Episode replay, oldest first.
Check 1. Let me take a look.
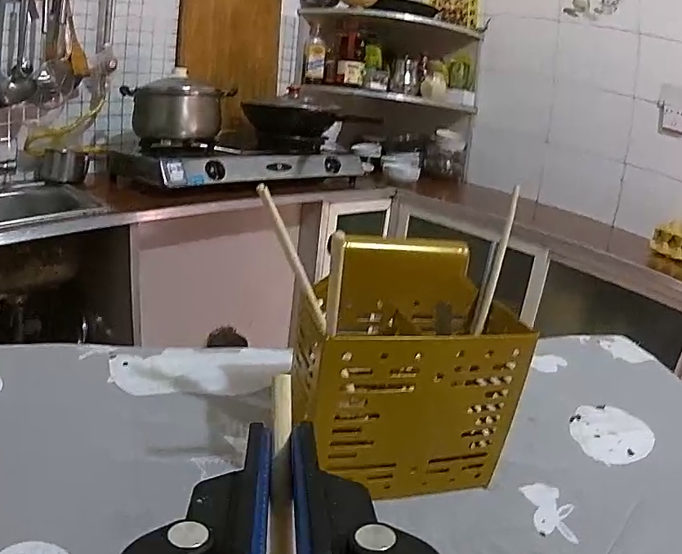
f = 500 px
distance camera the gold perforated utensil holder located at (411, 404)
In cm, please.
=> Seen from the camera, the gold perforated utensil holder located at (411, 404) lies at a depth of 31.0 centimeters.
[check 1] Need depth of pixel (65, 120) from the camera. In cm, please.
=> Pixel (65, 120) sits 128.9 centimeters from the camera.
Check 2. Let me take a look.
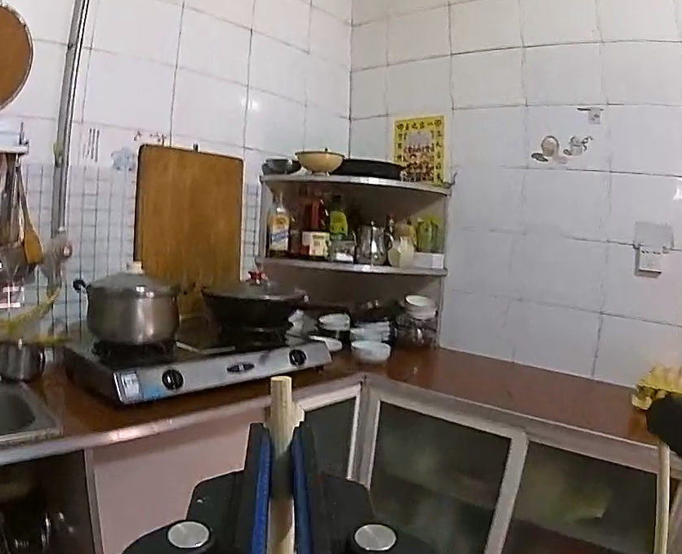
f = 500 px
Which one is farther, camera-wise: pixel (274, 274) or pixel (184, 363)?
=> As for pixel (274, 274) and pixel (184, 363), the farther away is pixel (274, 274).
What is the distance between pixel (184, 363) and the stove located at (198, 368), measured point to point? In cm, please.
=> The distance of pixel (184, 363) from the stove located at (198, 368) is about 3.4 centimeters.
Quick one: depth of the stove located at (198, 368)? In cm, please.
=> The stove located at (198, 368) lies at roughly 116.9 centimeters from the camera.
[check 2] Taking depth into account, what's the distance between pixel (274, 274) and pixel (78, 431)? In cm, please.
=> Pixel (78, 431) lies at a distance from pixel (274, 274) of about 120.3 centimeters.
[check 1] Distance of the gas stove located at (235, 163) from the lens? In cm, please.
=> Along the camera's viewing axis, the gas stove located at (235, 163) is 124.0 centimeters out.
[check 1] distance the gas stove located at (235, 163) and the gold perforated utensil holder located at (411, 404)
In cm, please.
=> Straight-line distance, the gas stove located at (235, 163) to the gold perforated utensil holder located at (411, 404): 104.7 centimeters.
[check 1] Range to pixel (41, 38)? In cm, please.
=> The camera is separated from pixel (41, 38) by 114.1 centimeters.
